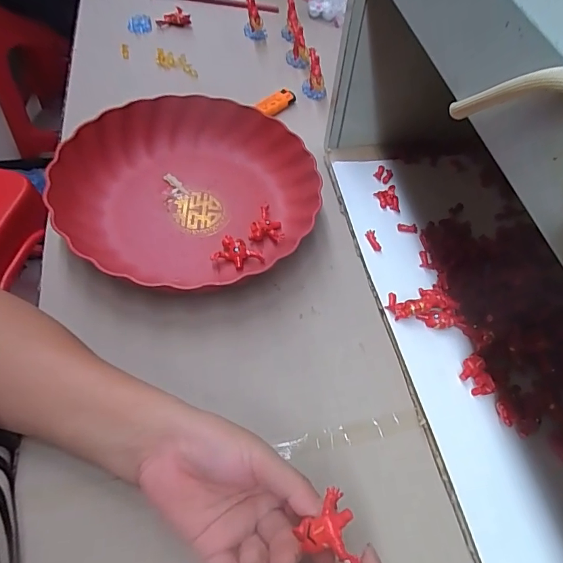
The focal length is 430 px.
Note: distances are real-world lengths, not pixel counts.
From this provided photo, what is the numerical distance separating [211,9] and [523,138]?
711 mm

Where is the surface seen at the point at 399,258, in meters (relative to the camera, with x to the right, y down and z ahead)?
(0.125, -0.025, 0.429)

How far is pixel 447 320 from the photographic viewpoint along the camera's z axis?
1.242 ft

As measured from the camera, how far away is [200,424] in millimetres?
287

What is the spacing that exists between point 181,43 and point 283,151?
35.7cm

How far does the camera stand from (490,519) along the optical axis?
0.32 metres

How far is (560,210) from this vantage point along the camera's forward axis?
0.17m

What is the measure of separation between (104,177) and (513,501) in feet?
1.61

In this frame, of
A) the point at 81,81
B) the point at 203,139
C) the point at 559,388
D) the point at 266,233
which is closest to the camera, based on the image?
the point at 559,388

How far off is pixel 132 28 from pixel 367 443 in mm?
692

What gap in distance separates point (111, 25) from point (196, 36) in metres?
0.12

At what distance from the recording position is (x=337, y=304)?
419 millimetres

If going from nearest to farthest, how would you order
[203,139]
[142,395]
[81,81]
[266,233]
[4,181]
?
[142,395] < [266,233] < [203,139] < [81,81] < [4,181]

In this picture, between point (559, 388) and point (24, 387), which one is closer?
point (24, 387)

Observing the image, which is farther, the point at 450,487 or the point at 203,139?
the point at 203,139

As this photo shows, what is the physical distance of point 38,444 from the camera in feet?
1.13

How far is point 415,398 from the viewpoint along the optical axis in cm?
36.0

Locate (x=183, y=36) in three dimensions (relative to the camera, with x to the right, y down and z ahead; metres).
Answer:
(-0.152, -0.394, 0.706)

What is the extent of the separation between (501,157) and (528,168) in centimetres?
2.0

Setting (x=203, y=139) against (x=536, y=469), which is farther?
(x=203, y=139)

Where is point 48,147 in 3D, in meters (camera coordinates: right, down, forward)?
(-0.777, -0.457, 1.562)

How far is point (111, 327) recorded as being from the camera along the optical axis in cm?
40.2

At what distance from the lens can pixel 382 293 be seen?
0.40 meters
